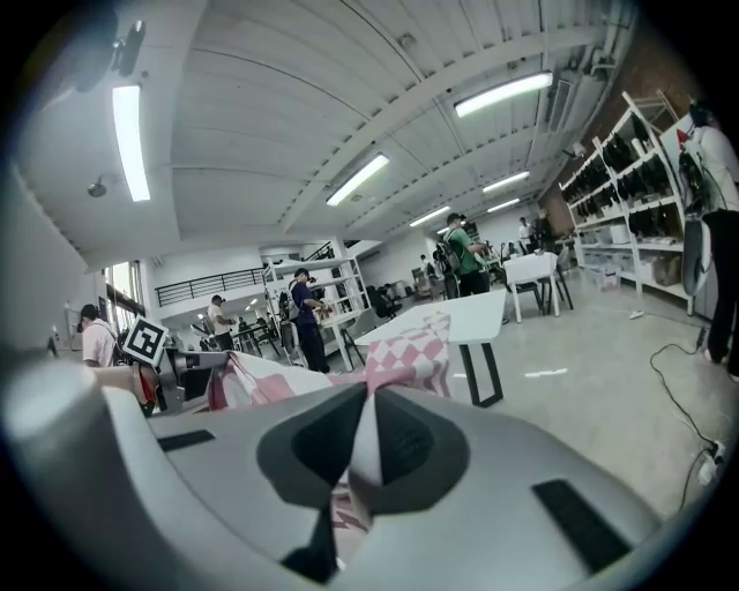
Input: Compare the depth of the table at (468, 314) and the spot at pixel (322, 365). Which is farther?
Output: The spot at pixel (322, 365)
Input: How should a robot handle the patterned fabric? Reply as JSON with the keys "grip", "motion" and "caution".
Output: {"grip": "pinch a fold or edge gently between the fingers", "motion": "lift and move it slowly so it doesn't bunch up", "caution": "avoid pulling hard or snagging it"}
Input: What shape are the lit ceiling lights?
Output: They are long, narrow rectangles.
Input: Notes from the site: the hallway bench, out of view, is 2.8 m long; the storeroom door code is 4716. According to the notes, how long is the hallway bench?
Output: The hallway bench is 2.8 m long.
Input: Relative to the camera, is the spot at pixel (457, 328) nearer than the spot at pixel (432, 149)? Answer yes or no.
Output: Yes
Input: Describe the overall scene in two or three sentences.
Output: This is a wide fisheye view of a bright indoor workspace with white tables, storage shelves and long ceiling lights. Several people are standing around the room. In the foreground, the grey gripper is near a pink-and-white patterned cloth.
